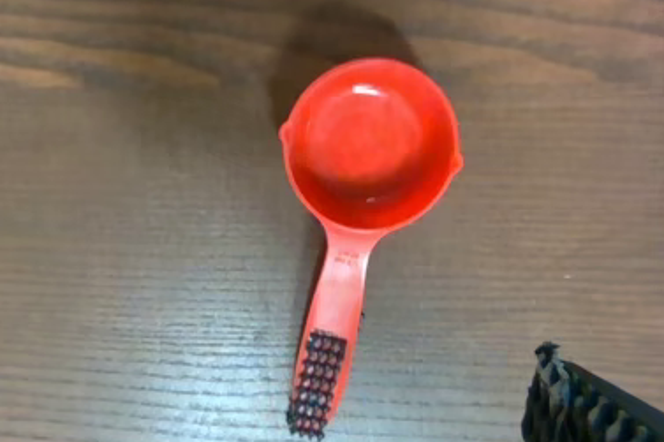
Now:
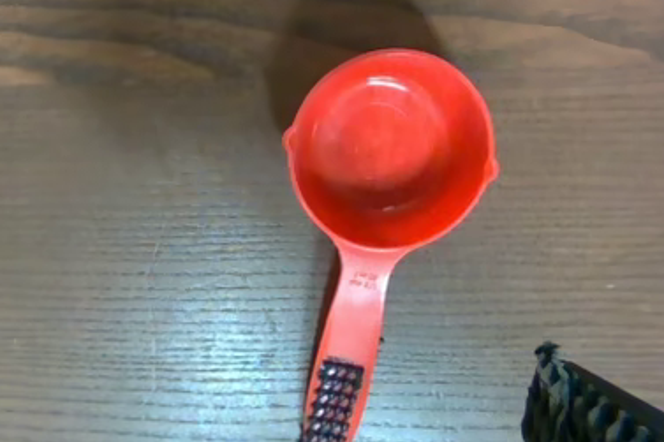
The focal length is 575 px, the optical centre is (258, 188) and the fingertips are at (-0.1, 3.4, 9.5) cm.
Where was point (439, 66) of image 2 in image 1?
[413, 74]
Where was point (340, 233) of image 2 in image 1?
[327, 215]
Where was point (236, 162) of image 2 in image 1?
[239, 158]
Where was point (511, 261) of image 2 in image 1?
[480, 252]
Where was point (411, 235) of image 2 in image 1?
[389, 218]
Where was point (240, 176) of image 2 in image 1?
[242, 170]
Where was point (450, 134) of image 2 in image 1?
[422, 133]
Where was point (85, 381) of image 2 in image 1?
[96, 352]
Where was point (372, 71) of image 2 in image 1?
[355, 77]
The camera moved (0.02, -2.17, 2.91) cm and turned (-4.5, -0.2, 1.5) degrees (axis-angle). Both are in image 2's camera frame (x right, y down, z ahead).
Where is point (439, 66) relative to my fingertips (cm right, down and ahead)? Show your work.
In image 1: (413, 74)
Lens distortion: small
With the camera's turn undone = (413, 74) rotated by (4.5, 0.2, -1.5) degrees = (414, 22)
Shift in y = 22 - 66 = -44 px
Pixels from centre = 22 - 188 = -166 px
Depth = (focal length * move down - pixels from centre * move ahead) / shift = (575 * (-2.17) - (-166) * 2.91) / (-44) = (-1247.75 - (-483.06)) / (-44) = -764.69 / (-44) = 17.4 cm
Right of the camera = (x - centre x) * depth / focal length = (439 - 258) * 17.4 / 575 = 5.5 cm
Down from the camera = (y - centre y) * depth / focal length = (66 - 188) * 17.4 / 575 = -3.7 cm
Offset = (right, down, depth) - fingertips = (5.5, -3.7, 17.4) - (-0.1, 3.4, 9.5) = (5.6, -7.1, 7.9) cm
Would the fingertips close on that exact spot? no
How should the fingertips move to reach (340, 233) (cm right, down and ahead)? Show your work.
In image 1: (327, 215)
Lens distortion: small
With the camera's turn undone = (327, 215) rotated by (4.5, 0.2, -1.5) degrees = (329, 168)
Shift in y = 168 - 233 = -65 px
Pixels from centre = 168 - 188 = -20 px
Depth = (focal length * move down - pixels from centre * move ahead) / shift = (575 * (-2.17) - (-20) * 2.91) / (-65) = (-1247.75 - (-58.2)) / (-65) = -1189.55 / (-65) = 18.3 cm
Right of the camera = (x - centre x) * depth / focal length = (340 - 258) * 18.3 / 575 = 2.6 cm
Down from the camera = (y - centre y) * depth / focal length = (233 - 188) * 18.3 / 575 = 1.4 cm
Offset = (right, down, depth) - fingertips = (2.6, 1.4, 18.3) - (-0.1, 3.4, 9.5) = (2.7, -2.0, 8.8) cm
Would the fingertips close on that exact spot? no
